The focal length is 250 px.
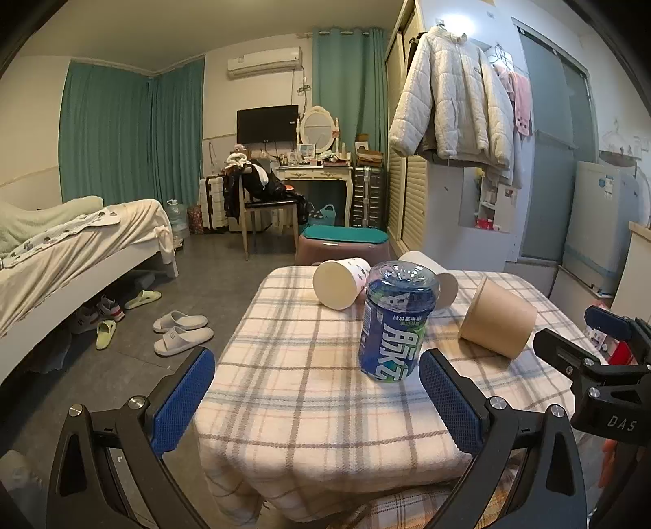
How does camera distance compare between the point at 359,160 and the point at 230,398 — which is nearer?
the point at 230,398

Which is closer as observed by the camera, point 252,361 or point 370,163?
point 252,361

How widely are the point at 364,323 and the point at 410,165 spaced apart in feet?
6.006

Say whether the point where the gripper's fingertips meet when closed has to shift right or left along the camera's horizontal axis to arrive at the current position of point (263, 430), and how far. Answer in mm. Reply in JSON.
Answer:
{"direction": "left", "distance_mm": 45}

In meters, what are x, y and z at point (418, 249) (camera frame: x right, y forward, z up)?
(0.614, 1.416, 0.177)

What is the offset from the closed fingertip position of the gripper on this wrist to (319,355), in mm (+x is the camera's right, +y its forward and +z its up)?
(4, 144, -52)

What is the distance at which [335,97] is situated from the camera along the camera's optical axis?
221.7cm

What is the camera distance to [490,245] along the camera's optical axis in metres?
1.202

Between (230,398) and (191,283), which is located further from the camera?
(191,283)

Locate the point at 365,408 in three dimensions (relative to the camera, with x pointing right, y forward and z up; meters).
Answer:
(0.046, 0.206, -0.120)

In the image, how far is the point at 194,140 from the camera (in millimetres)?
2624

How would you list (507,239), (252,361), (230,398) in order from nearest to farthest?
(230,398) → (252,361) → (507,239)

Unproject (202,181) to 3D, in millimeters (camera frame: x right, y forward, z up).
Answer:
(-1260, 2440, 1078)

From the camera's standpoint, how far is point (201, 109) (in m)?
2.433

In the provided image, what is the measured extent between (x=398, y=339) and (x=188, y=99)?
3715mm

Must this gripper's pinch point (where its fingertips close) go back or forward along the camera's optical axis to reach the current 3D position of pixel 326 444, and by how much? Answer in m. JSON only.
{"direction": "forward", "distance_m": 0.043}

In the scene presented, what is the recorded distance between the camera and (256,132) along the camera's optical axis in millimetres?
2447

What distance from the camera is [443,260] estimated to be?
127.7 cm

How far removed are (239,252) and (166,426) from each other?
214.4cm

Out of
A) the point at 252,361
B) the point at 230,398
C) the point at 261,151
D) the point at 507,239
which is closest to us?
the point at 230,398

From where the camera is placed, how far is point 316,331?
317 mm

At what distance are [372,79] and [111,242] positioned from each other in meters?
2.826

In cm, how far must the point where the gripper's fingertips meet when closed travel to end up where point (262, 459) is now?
12.0

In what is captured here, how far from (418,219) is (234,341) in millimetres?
1427

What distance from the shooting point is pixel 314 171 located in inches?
88.24

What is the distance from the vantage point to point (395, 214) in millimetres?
2125

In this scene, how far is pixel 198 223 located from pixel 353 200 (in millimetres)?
1770
